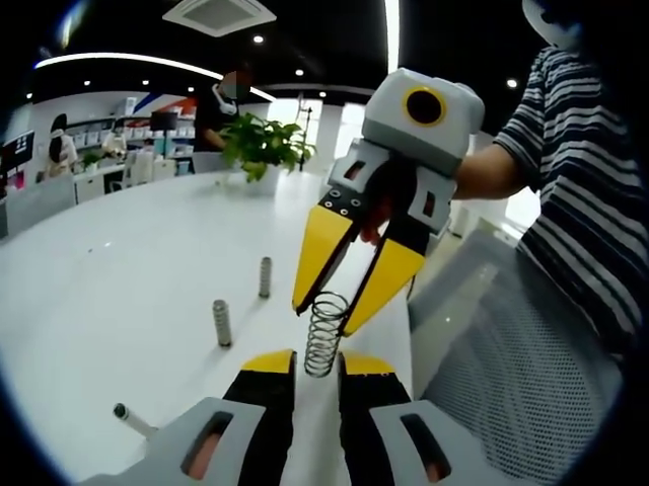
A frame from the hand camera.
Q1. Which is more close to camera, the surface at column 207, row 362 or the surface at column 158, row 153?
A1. surface at column 207, row 362

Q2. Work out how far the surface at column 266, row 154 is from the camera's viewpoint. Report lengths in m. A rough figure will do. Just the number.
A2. 0.71

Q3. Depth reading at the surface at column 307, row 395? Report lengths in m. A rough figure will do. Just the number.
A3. 0.16

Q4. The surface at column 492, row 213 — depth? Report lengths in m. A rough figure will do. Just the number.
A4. 3.10

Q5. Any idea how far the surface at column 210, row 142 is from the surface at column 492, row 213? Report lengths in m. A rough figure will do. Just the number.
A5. 4.44

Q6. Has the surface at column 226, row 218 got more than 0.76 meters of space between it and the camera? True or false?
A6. false

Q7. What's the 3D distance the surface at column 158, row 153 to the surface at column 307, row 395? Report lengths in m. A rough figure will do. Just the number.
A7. 4.20

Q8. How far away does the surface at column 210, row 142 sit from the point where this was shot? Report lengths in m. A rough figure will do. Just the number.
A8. 1.05

